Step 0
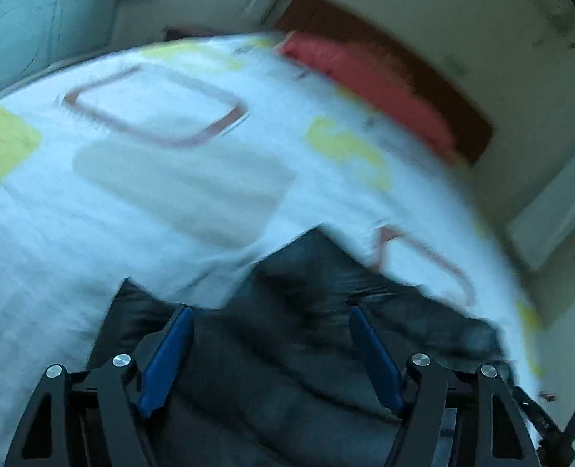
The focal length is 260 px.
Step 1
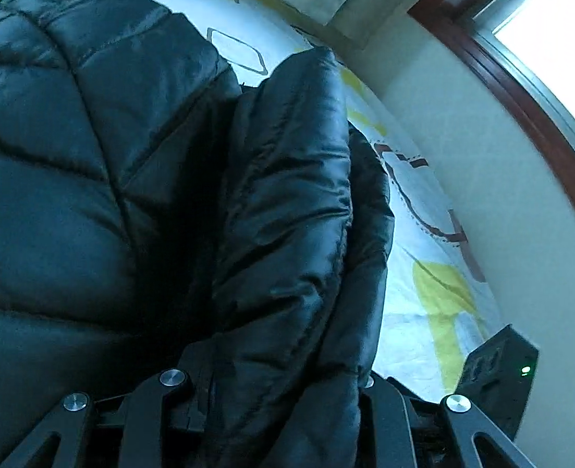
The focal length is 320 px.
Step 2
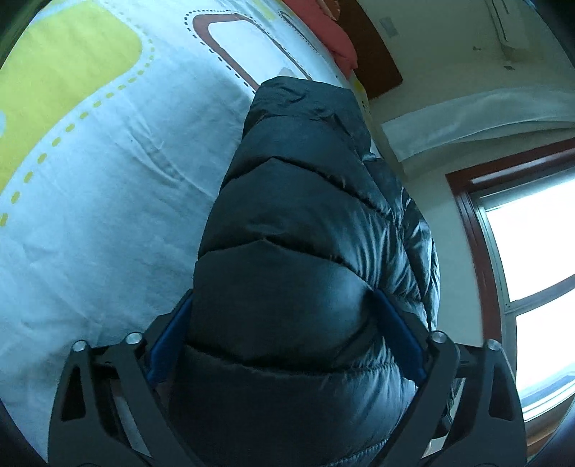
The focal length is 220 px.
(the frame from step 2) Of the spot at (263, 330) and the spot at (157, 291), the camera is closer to the spot at (263, 330).
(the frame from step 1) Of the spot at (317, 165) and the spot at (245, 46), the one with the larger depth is the spot at (245, 46).
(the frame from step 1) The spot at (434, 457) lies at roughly 6.2 centimetres from the camera.
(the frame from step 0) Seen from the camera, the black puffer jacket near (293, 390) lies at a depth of 14.8 centimetres.
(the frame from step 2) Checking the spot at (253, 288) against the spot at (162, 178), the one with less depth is the spot at (253, 288).
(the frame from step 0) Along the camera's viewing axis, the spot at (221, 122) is 32.3 centimetres out.
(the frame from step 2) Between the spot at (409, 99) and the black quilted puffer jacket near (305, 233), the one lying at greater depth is the spot at (409, 99).
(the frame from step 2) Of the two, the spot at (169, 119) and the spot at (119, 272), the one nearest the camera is the spot at (119, 272).
